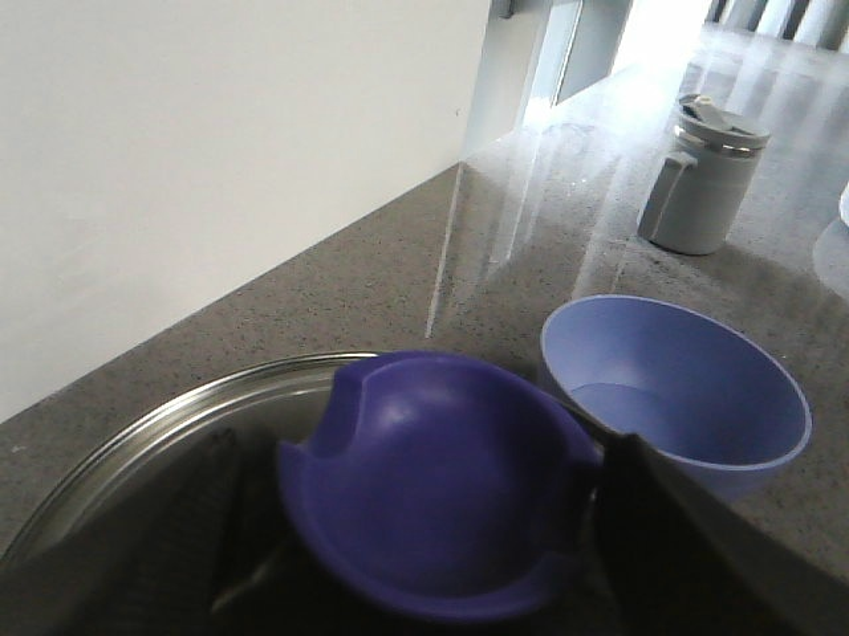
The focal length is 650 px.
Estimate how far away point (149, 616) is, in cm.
7.5
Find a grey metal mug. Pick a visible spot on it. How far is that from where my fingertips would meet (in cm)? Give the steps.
Where the fingertips would meet: at (423, 477), depth ≈ 11.6 cm
Grey metal mug: at (699, 188), depth ≈ 60.4 cm
Ahead = object depth - fingertip depth = 60.4 - 11.6 = 48.8 cm
Right of the fingertips ≈ 25.2 cm
Down from the fingertips ≈ -12.7 cm
Total distance = sqrt(ahead^2 + right^2 + down^2) = sqrt(48.8^2 + 25.2^2 + (-12.7)^2) = 56.4 cm
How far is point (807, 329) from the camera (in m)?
0.564
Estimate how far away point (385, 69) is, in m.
0.542
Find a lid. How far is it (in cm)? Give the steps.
Location: (726, 129)
Edges: (681, 106), (763, 146)
Span in pixels = sqrt((763 - 681)^2 + (146 - 106)^2) = 91 px
True span ≈ 8.4 cm
Depth = focal length * true span / span in pixels = 650 * 8.4 / 91 = 60.0 cm
